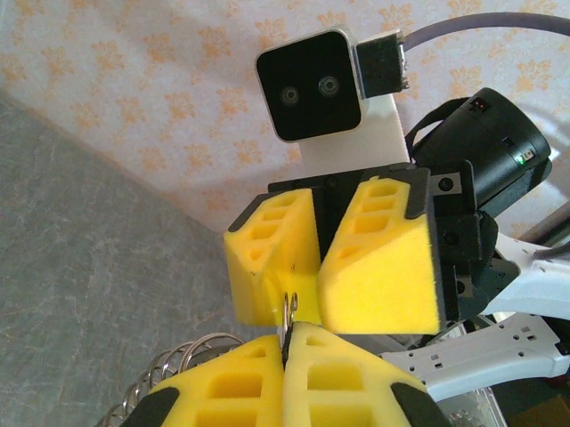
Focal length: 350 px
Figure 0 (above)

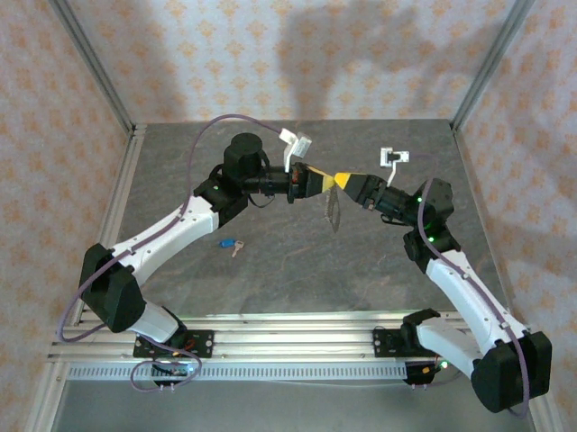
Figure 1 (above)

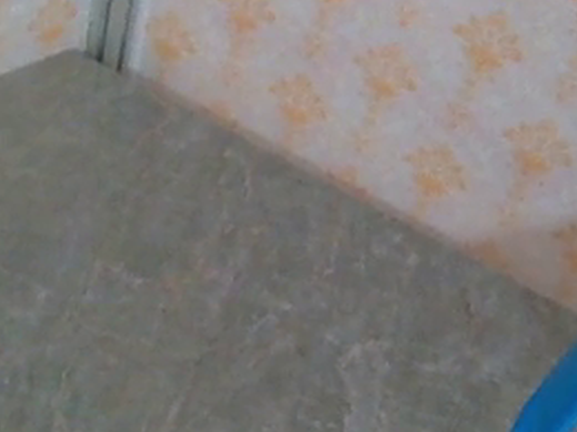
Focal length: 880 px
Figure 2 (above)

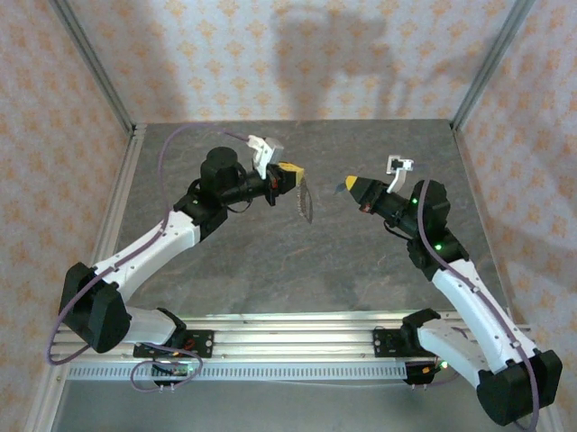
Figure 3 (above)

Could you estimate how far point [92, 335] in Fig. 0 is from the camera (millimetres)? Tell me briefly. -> I'd estimate 405 mm.
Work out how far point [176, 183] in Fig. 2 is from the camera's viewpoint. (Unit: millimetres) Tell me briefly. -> I'd estimate 697 mm.
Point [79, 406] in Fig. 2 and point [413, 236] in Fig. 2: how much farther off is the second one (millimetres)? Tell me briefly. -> Around 226 mm deeper.
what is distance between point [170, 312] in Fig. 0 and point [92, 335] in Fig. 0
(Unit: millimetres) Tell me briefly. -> Best guess: 108 mm.
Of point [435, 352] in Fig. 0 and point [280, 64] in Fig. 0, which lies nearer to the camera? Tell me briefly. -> Point [280, 64] in Fig. 0 sits closer.
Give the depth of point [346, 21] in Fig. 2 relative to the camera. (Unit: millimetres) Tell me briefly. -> 737 mm, roughly.
